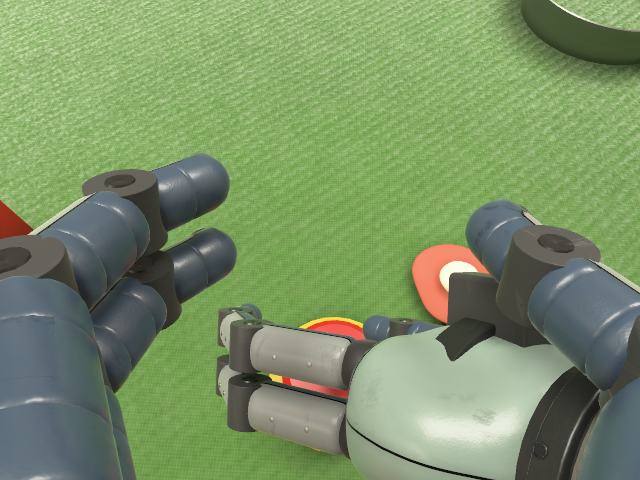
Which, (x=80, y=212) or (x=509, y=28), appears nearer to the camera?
(x=80, y=212)

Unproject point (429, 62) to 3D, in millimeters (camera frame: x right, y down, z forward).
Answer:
(152, -246, 620)

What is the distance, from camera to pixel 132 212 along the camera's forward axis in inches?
3.74

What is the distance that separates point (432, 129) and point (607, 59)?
0.27 metres

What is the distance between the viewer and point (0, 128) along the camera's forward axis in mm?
572

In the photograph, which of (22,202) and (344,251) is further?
(22,202)

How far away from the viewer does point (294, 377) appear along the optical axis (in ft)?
0.53

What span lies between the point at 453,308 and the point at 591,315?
6.7 cm

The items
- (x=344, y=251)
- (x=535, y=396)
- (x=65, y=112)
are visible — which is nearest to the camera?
(x=535, y=396)

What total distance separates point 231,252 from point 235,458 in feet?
1.04

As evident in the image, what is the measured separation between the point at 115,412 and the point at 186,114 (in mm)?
551

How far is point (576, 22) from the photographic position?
0.58 meters

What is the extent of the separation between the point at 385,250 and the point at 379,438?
0.36m

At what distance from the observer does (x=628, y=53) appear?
0.59 meters

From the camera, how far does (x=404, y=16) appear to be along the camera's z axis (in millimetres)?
669

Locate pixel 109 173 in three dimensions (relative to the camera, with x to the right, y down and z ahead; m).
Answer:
(-0.050, -0.016, 0.106)

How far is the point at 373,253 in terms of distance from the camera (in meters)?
0.48

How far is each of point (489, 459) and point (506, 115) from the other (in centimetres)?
54.6

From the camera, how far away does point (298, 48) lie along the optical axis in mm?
638

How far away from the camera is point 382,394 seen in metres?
0.13

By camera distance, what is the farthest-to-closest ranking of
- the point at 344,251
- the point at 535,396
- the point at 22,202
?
the point at 22,202 → the point at 344,251 → the point at 535,396

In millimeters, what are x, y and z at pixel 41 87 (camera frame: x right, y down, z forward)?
(-378, -207, 607)

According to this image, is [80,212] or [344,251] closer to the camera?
[80,212]
